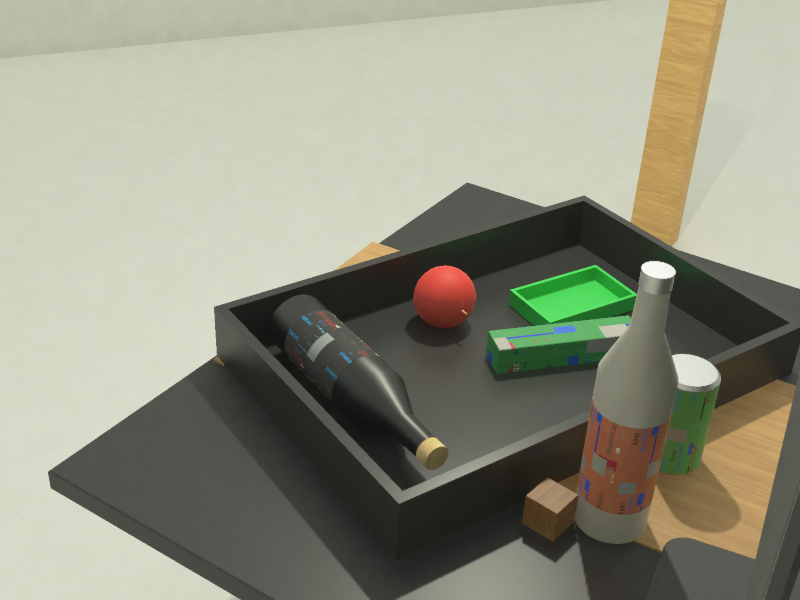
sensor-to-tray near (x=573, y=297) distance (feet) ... 5
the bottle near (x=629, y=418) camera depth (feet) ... 3
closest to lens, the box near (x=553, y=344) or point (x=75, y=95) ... box near (x=553, y=344)
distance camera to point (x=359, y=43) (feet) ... 14
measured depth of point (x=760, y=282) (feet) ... 5
